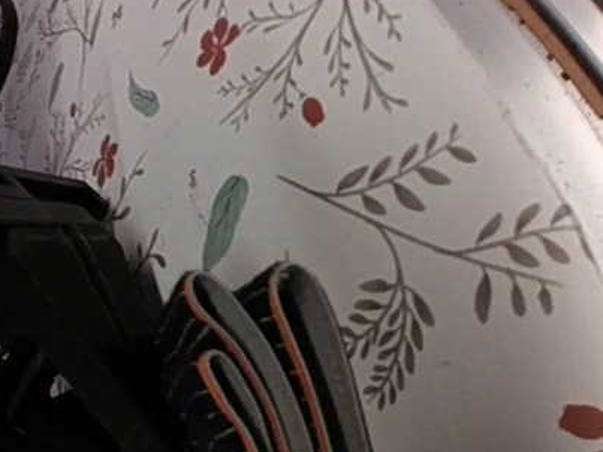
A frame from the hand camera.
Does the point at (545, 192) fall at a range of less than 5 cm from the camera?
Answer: No.
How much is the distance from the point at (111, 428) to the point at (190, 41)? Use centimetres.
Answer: 11.9 cm.
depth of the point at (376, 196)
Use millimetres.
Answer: 104 mm.
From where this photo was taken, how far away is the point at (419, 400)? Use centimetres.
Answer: 9.0 cm.
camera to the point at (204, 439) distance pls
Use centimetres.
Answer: 9.3 cm.
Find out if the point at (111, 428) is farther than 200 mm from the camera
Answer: No.
